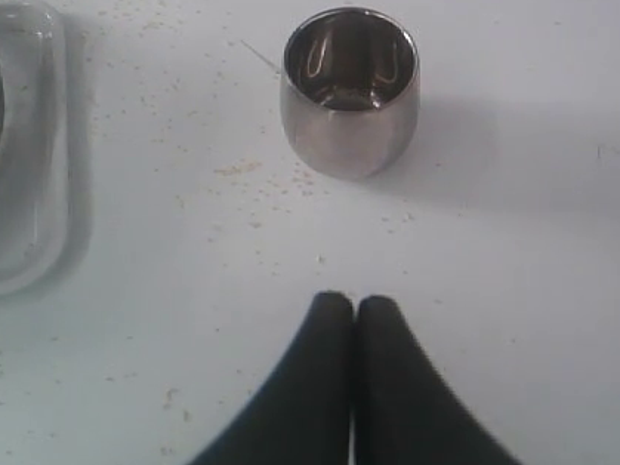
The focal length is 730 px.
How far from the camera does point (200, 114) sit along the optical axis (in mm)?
440

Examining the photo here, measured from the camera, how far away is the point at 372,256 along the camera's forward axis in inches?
15.52

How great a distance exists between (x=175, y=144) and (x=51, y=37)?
0.11 meters

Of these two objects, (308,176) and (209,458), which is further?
(308,176)

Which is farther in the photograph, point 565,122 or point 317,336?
point 565,122

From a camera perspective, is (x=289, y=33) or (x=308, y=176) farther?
(x=289, y=33)

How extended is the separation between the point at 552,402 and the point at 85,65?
1.093 feet

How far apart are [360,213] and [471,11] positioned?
0.17 m

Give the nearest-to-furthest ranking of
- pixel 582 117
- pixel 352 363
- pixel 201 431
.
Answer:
pixel 352 363, pixel 201 431, pixel 582 117

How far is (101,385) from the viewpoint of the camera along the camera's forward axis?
37.3 cm

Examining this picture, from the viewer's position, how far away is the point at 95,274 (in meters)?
0.40

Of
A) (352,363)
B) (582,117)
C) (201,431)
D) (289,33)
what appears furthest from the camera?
(289,33)

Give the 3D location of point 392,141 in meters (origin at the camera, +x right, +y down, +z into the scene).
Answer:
(0.043, -0.048, 0.378)

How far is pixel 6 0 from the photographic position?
0.48m

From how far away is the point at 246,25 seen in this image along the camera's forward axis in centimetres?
46.8

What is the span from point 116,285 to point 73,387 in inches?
2.10

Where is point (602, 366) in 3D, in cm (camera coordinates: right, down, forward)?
(14.5, 6.6, 36.2)

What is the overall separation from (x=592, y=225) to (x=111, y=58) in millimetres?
307

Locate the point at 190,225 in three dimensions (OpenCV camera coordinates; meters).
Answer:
(-0.065, -0.004, 0.407)

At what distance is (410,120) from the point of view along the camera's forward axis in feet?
1.24

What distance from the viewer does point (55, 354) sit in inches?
14.99

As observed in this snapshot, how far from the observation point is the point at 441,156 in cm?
41.9

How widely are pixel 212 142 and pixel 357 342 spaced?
1.124ft
